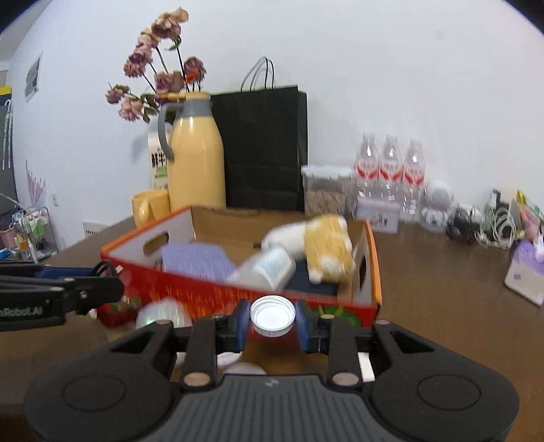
### I want to know how far the white cap @ column 272, row 312 is from the camera.
A) 12.6 cm B) 54.1 cm C) 26.1 cm
A) 12.6 cm

### Determine the physical width of the white-and-yellow plush toy @ column 327, row 243.
A) 0.7 cm B) 1.4 cm C) 2.7 cm D) 5.5 cm
D) 5.5 cm

### Nearer to camera: the white-and-yellow plush toy @ column 327, row 243, or the black paper bag?
A) the black paper bag B) the white-and-yellow plush toy
B) the white-and-yellow plush toy

